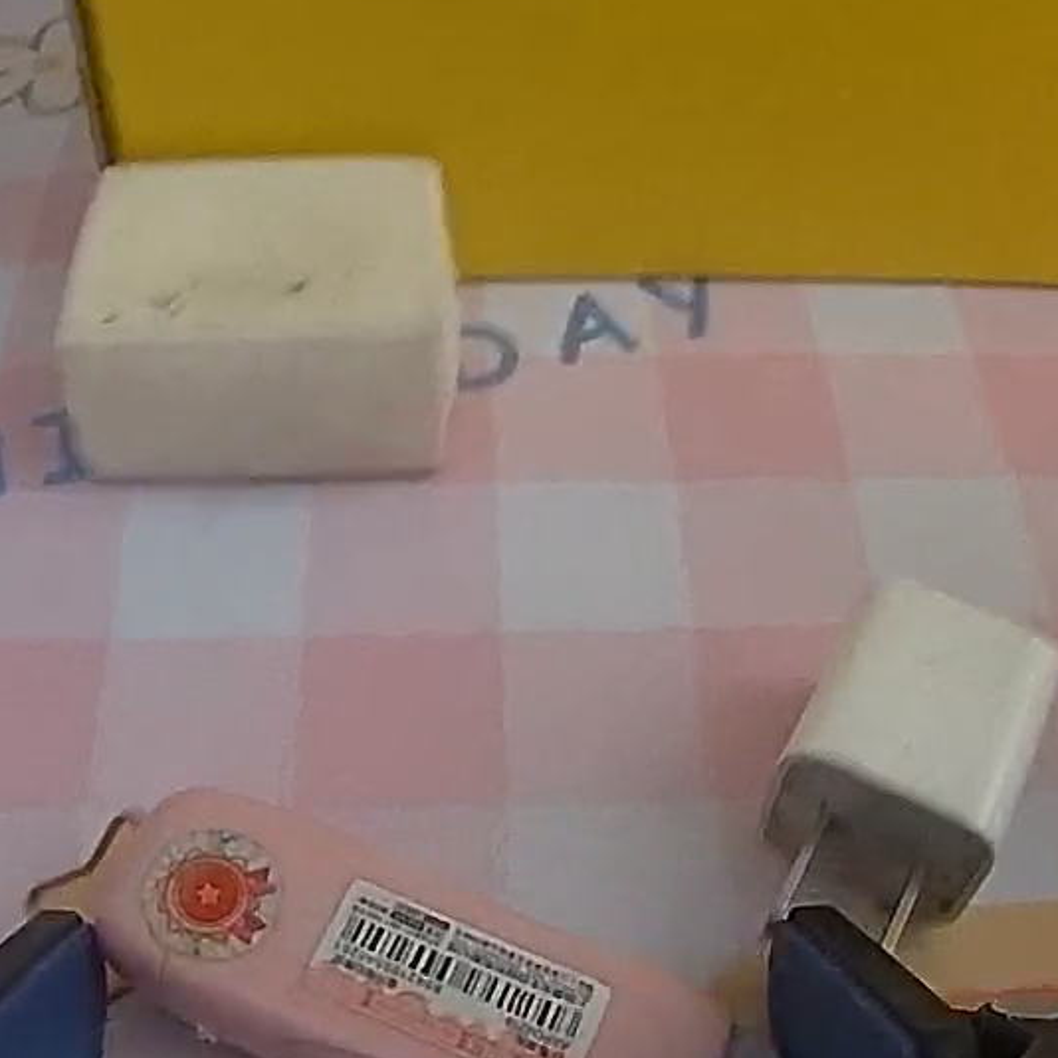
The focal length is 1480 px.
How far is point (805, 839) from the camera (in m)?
0.17
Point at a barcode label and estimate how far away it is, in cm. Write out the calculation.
Position in the image: (500, 1005)
Edge pixels: (327, 928), (590, 1042)
Apparent span = sqrt((590 - 327)**2 + (1042 - 928)**2) = 287 px
Real span ~ 2.9 cm
Depth = focal length * real span / apparent span = 1480 * 2.9 / 287 = 15.0 cm
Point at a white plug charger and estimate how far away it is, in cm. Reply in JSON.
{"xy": [896, 781], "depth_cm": 15.1}
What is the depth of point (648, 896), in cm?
17.1
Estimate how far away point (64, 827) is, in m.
0.18
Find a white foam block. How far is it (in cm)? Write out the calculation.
Position in the image: (258, 316)
Edge pixels: (59, 324), (455, 315)
Apparent span = sqrt((455 - 59)**2 + (324 - 315)**2) = 396 px
Real span ~ 5.3 cm
Depth = focal length * real span / apparent span = 1480 * 5.3 / 396 = 19.8 cm
